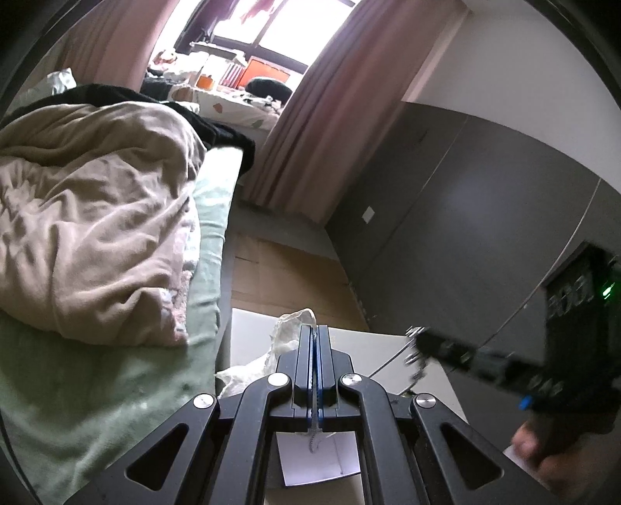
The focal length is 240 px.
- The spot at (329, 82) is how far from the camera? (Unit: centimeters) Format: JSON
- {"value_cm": 108.7}
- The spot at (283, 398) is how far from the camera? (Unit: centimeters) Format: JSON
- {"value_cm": 7.5}
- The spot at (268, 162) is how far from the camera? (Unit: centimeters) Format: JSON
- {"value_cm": 136.7}
